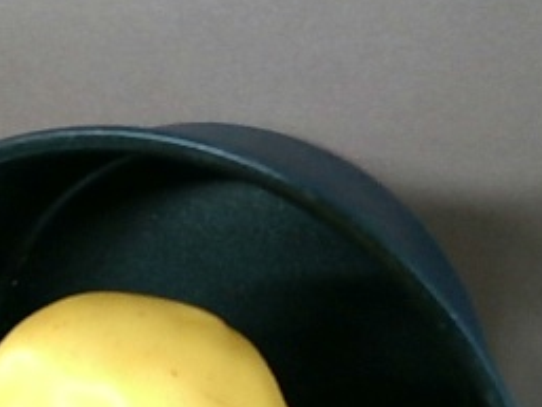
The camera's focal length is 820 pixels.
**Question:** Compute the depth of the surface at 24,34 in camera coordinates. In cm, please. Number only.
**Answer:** 25.5

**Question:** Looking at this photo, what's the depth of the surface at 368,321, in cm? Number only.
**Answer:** 23.2

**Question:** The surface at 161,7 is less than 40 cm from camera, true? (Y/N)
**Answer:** Y

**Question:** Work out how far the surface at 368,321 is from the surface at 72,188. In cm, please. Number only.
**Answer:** 9.4

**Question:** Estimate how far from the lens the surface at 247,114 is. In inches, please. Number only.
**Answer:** 9.6

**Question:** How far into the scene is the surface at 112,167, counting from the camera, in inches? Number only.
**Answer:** 9.3

